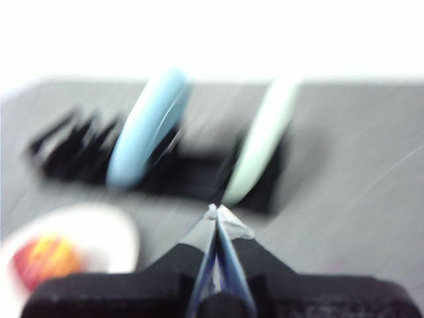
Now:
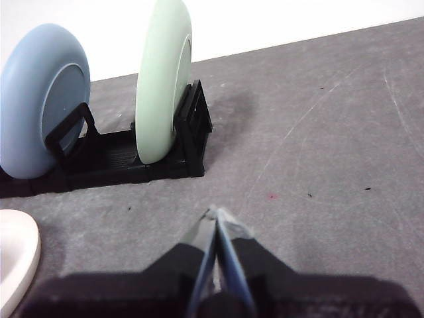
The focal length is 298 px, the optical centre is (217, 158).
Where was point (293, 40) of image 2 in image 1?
[382, 72]
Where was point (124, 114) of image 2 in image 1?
[207, 123]
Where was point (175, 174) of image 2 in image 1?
[253, 205]
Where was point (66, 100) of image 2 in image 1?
[171, 118]
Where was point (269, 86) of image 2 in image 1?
[352, 126]
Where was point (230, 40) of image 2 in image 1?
[317, 61]
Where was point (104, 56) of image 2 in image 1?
[192, 55]
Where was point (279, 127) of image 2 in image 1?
[357, 179]
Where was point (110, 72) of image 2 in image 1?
[195, 70]
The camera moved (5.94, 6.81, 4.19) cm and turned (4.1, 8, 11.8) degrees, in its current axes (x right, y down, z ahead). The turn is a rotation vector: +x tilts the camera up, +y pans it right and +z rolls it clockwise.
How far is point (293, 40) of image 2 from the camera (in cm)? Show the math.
In image 1: (382, 72)
Lens distortion: small
With the camera's turn undone = (382, 72) rotated by (-4.1, -8, -11.8) degrees = (312, 74)
Parallax in y = 74 - 40 = 34 px
Pixels from centre = 74 - 158 = -84 px
Depth = (focal length * move down - pixels from centre * move ahead) / parallax = (298 * 6.81 - (-84) * 4.19) / 34 = (2029.38 - (-351.96)) / 34 = 2381.34 / 34 = 70.0 cm
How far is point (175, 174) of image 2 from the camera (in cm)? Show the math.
In image 1: (253, 205)
Lens distortion: small
With the camera's turn undone = (253, 205) rotated by (-4.1, -8, -11.8) degrees = (223, 222)
Parallax in x = 223 - 175 = 48 px
Pixels from centre = 223 - 217 = 6 px
Depth = (focal length * move right - pixels from centre * move ahead) / parallax = (298 * 5.94 - 6 * 4.19) / 48 = (1770.12 - 25.14) / 48 = 1744.98 / 48 = 36.4 cm
